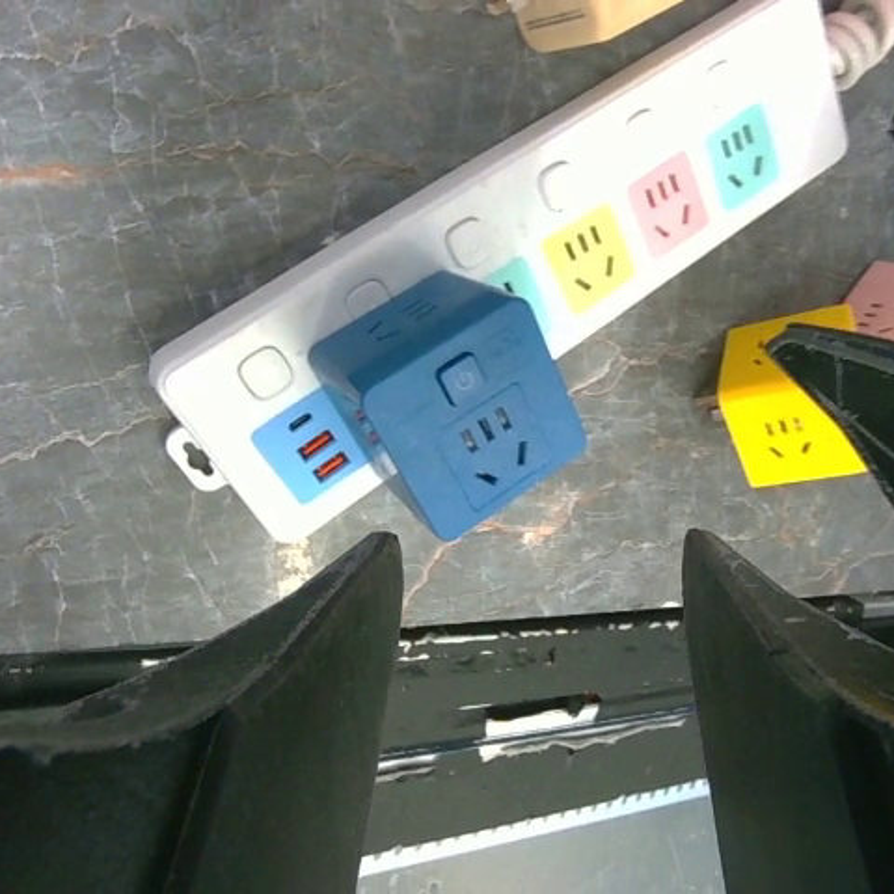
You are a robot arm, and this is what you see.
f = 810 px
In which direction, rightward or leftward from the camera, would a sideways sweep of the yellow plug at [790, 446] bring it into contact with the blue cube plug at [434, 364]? leftward
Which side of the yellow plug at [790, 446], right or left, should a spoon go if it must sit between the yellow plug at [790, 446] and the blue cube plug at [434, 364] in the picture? left
